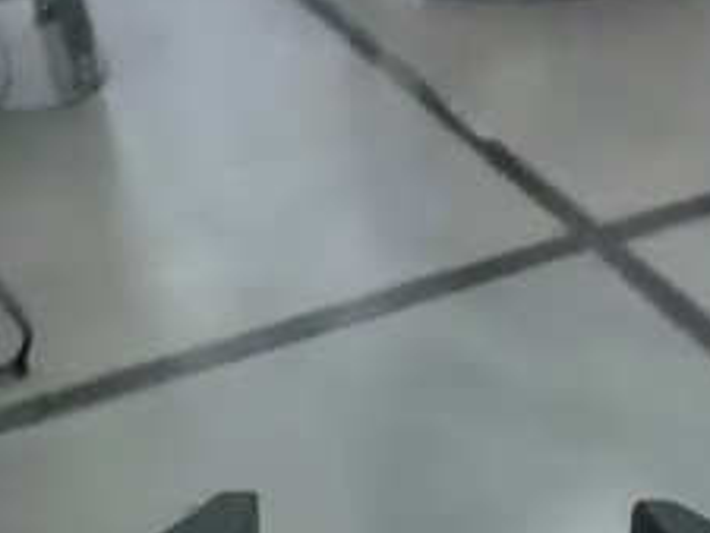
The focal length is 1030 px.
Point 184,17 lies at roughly 3.29 meters from the camera.
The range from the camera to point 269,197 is 2.36 meters.
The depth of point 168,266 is 2.15 meters.
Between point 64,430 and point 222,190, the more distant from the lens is point 222,190.
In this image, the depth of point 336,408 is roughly 1.76 meters.
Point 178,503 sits 1.59 meters from the camera.
